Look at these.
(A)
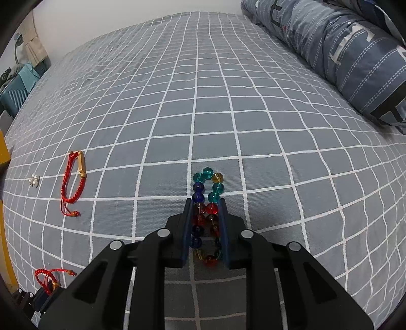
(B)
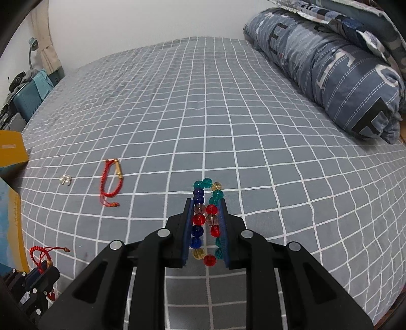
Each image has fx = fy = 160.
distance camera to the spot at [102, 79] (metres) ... 0.562
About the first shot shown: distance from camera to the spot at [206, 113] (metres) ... 0.190
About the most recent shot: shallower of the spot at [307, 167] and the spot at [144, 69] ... spot at [307, 167]
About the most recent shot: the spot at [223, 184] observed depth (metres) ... 0.212
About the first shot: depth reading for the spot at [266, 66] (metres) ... 0.289
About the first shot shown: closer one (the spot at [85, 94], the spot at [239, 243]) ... spot at [239, 243]
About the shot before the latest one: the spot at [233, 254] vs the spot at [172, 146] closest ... spot at [233, 254]
